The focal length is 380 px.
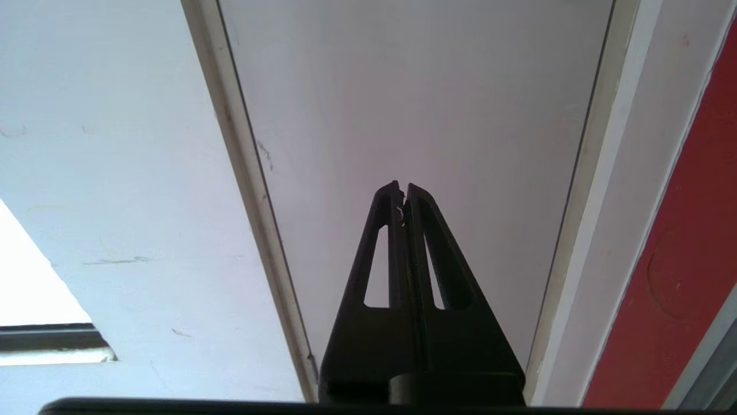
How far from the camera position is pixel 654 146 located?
1.714ft

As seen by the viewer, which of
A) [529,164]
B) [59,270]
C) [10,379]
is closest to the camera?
[529,164]

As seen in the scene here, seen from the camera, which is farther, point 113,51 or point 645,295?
point 645,295

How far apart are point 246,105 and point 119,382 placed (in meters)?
0.78

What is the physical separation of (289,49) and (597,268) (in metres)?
0.61

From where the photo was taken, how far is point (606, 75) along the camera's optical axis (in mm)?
513

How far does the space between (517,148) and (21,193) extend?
0.80 m

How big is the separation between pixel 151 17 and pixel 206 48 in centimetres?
6.8

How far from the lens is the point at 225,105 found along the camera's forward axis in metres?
0.54

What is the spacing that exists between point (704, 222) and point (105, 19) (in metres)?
0.81

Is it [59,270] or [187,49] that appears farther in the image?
[59,270]

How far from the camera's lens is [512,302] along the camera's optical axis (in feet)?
2.43

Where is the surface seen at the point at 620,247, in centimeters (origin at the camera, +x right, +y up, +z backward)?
(41.6, -6.2, -61.4)

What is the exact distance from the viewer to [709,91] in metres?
0.47

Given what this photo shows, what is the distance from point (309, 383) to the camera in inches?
35.18

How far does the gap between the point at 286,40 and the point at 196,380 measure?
78.1 cm

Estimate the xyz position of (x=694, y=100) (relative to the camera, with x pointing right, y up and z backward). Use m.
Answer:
(0.428, 0.144, -0.490)

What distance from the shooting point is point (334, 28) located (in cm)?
48.9

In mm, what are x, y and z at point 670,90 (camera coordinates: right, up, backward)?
(395, 157, -486)

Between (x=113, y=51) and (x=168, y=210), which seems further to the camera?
(x=168, y=210)

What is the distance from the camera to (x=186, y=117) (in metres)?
0.52

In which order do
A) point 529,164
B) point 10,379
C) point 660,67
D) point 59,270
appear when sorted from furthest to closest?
point 10,379 → point 59,270 → point 529,164 → point 660,67

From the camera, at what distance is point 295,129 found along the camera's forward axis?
1.837 ft
